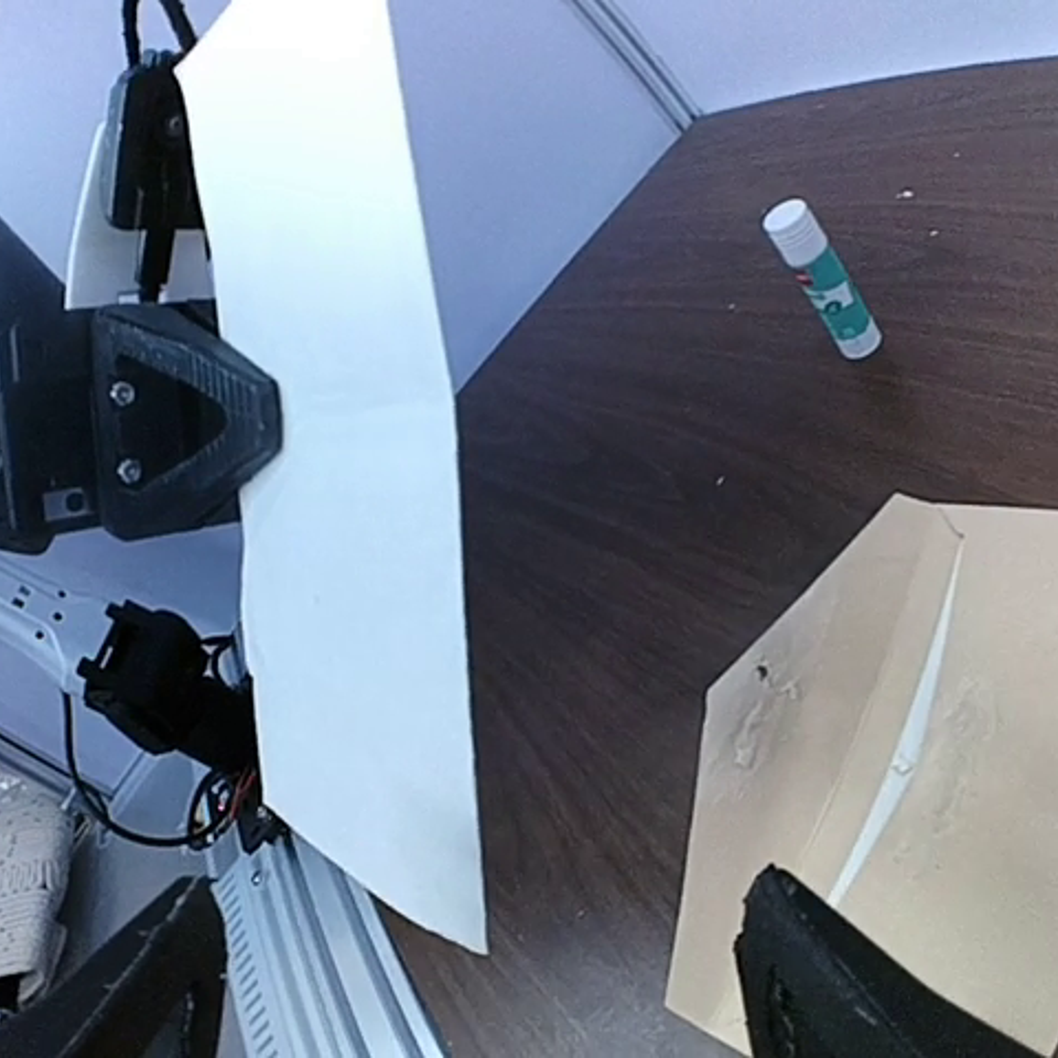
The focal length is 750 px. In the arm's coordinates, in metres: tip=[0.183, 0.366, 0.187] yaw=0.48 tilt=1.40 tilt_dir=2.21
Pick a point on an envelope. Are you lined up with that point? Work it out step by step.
Envelope: at (933, 743)
Spot straight below the gripper: (871, 1035)
Offset right in the image ~ 0.052 m
Offset up in the image ~ 0.085 m
Image right, in the arm's axes = (cos(yaw), sin(yaw)) = (cos(0.48), sin(0.48)) = (0.887, 0.462)
Image up, in the arm's axes = (-sin(yaw), cos(yaw)) = (-0.462, 0.887)
Move = offset right * image right + offset up * image up = 0.052 * (0.887, 0.462) + 0.085 * (-0.462, 0.887) = (0.007, 0.099) m
New position = tip + move = (0.183, 0.366) + (0.007, 0.099) = (0.190, 0.465) m
Length of the move = sqrt(0.007**2 + 0.099**2) = 0.099 m
Lined up (within 0.02 m)? 0.099 >= 0.02, so no
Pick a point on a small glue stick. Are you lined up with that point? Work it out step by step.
Small glue stick: at (792, 225)
Spot straight below the gripper: (871, 1035)
Offset right in the image ~ 0.124 m (measured in the arm's xy plane; from this camera angle, the point appears left of the landing spot)
Offset up in the image ~ 0.282 m
Image right, in the arm's axes = (cos(yaw), sin(yaw)) = (cos(0.48), sin(0.48)) = (0.887, 0.462)
Image up, in the arm's axes = (-sin(yaw), cos(yaw)) = (-0.462, 0.887)
Move = offset right * image right + offset up * image up = 0.124 * (0.887, 0.462) + 0.282 * (-0.462, 0.887) = (-0.020, 0.307) m
New position = tip + move = (0.183, 0.366) + (-0.020, 0.307) = (0.163, 0.673) m
Length of the move = sqrt((-0.020)**2 + 0.307**2) = 0.308 m
Lined up (within 0.02 m)? 0.308 >= 0.02, so no
